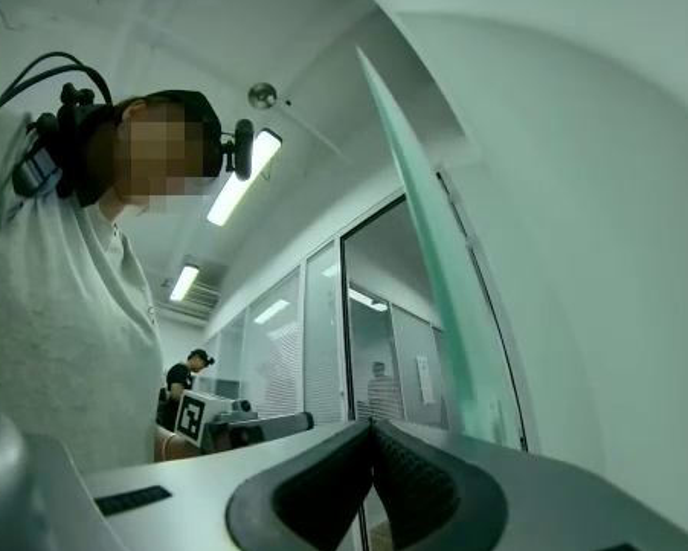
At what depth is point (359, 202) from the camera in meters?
1.77

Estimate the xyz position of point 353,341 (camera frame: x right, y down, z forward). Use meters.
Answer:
(0.050, 0.384, 1.309)

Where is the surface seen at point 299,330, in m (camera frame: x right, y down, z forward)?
(-0.347, 0.419, 1.739)

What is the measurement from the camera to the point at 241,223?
137.33 inches

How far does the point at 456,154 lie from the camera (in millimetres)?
1214

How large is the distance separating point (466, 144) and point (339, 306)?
1.28 m

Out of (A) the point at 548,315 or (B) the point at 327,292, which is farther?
(B) the point at 327,292

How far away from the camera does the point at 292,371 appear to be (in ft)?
5.42

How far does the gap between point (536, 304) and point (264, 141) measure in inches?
75.71

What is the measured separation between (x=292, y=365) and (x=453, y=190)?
1.62 metres

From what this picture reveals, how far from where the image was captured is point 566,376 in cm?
49.8

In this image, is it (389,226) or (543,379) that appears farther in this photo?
(389,226)

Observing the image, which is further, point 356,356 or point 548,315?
point 356,356

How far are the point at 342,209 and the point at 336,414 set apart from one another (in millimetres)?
1530

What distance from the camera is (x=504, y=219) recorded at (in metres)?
0.87

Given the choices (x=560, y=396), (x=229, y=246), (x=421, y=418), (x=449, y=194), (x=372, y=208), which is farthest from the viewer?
(x=229, y=246)

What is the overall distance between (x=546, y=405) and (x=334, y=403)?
3.514 feet

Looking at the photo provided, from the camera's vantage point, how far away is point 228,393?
2.48 meters

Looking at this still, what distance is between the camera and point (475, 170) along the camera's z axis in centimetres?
107.9

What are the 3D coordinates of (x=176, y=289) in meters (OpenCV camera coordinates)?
(-2.641, 0.159, 3.258)

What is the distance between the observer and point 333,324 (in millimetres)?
1481

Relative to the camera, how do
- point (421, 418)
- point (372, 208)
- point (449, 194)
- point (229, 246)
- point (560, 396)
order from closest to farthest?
1. point (560, 396)
2. point (421, 418)
3. point (449, 194)
4. point (372, 208)
5. point (229, 246)

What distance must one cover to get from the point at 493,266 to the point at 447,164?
750mm
